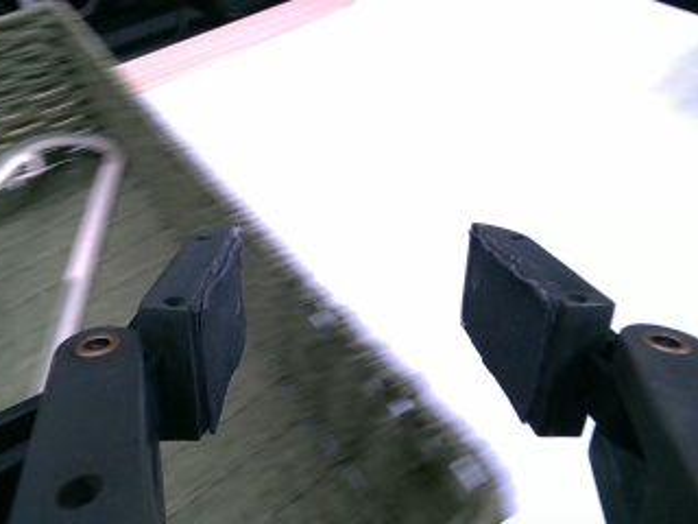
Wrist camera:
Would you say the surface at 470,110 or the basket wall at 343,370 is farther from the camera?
the surface at 470,110
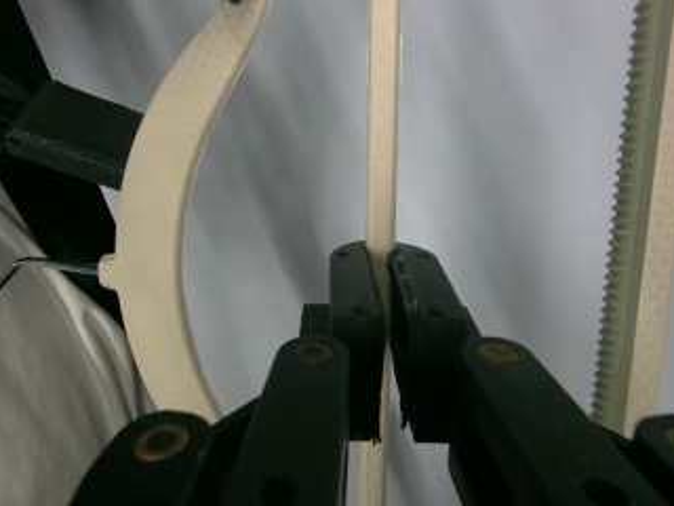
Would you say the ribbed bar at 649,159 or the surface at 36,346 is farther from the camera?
the surface at 36,346
